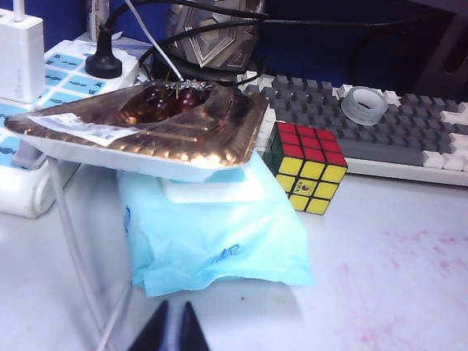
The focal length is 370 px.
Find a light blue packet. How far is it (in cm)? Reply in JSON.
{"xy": [214, 237], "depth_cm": 22.9}
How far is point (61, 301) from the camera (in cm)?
22.9
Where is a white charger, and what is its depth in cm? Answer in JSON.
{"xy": [10, 51], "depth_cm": 30.6}
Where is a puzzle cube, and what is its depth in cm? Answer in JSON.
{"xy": [306, 166], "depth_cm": 31.1}
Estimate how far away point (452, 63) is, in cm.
51.7
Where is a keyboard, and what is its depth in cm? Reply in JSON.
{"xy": [386, 125], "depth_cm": 42.6}
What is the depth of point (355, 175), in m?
0.404
